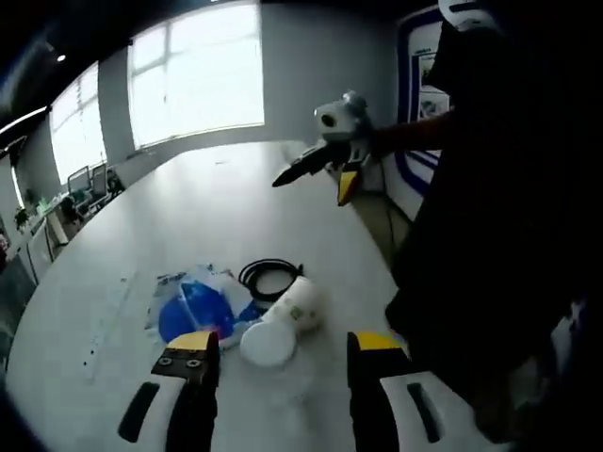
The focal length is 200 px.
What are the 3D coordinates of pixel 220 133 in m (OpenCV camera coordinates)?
(-0.780, -1.072, 1.784)

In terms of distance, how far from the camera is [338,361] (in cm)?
24.2

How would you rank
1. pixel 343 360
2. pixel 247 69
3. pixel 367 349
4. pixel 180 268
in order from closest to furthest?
pixel 367 349, pixel 343 360, pixel 180 268, pixel 247 69

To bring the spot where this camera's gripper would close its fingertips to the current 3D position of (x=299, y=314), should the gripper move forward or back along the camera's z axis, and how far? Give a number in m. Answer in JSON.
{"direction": "forward", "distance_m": 0.127}

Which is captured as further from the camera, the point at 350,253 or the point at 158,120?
the point at 158,120

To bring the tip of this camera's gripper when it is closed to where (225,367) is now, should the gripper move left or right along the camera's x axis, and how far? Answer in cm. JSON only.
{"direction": "left", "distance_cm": 10.1}

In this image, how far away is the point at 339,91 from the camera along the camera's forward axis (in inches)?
59.24

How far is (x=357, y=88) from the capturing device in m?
1.471

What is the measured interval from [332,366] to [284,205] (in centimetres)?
46.0

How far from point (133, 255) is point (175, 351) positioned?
0.551 meters

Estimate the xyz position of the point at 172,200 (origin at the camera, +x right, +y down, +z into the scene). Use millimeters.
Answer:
(-501, -146, 696)

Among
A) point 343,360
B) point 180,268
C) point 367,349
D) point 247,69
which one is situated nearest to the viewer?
point 367,349

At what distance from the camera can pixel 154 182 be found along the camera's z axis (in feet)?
3.087

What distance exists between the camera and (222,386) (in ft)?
0.691

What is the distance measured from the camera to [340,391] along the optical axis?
0.205 m

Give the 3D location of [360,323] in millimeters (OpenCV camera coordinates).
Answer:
(104, 141, 286)

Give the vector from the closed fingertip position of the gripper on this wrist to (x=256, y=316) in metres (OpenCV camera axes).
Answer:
(-0.059, 0.077, 0.169)

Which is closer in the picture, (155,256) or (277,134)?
(155,256)

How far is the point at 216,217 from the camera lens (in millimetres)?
559

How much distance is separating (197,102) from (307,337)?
229.2cm

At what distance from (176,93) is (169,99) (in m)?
0.118

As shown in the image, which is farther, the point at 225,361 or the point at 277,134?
the point at 277,134

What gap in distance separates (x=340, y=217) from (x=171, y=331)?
1.572 ft

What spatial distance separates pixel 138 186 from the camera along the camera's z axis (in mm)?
931

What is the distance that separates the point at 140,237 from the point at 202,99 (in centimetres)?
184.5

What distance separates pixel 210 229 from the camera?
0.511 m

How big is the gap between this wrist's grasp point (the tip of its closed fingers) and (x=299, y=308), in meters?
0.139
